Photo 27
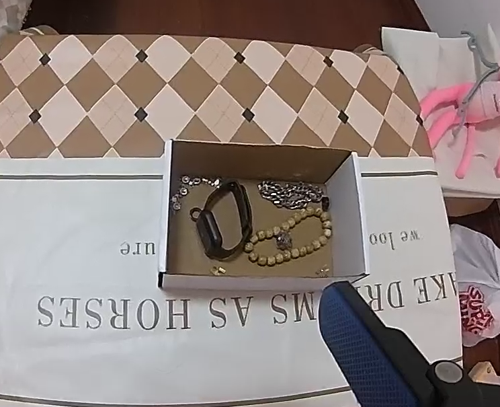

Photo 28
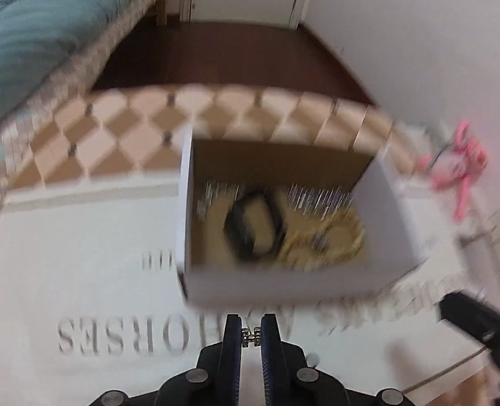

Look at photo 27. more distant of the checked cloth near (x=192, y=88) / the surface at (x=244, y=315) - the checked cloth near (x=192, y=88)
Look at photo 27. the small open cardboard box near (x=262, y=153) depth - 38.4 cm
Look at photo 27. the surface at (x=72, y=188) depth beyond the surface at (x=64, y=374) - 6.4 cm
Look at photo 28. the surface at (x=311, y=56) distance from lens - 162.8 cm
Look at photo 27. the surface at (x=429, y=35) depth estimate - 92.8 cm
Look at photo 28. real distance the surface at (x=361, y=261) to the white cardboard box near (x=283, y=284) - 11.0 cm
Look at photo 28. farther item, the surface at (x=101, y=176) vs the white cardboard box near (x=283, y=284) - the surface at (x=101, y=176)
